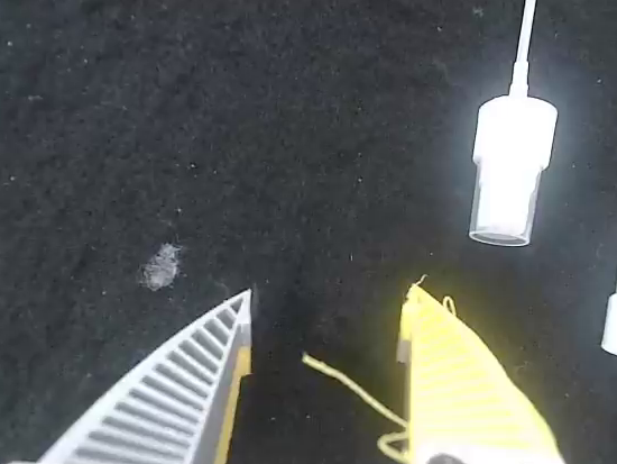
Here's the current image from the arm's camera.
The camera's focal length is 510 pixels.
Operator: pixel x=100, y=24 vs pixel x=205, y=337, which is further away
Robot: pixel x=100, y=24
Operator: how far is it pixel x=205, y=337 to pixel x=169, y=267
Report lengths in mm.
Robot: 35
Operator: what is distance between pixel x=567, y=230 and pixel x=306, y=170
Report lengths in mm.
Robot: 92
